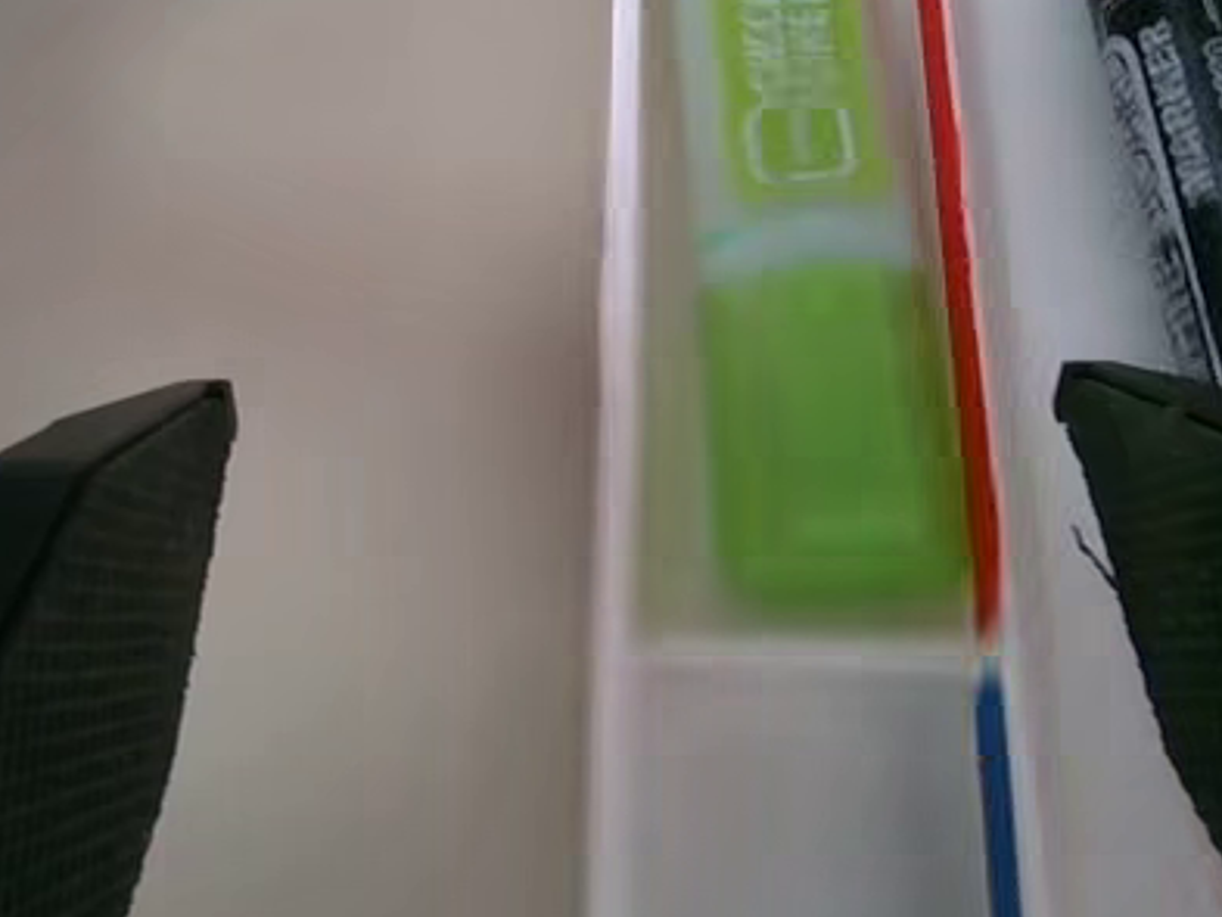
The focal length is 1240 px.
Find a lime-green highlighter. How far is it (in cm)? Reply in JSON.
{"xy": [834, 470], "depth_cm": 13.9}
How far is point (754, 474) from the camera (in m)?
0.140
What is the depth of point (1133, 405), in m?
0.091
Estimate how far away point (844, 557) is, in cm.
13.5
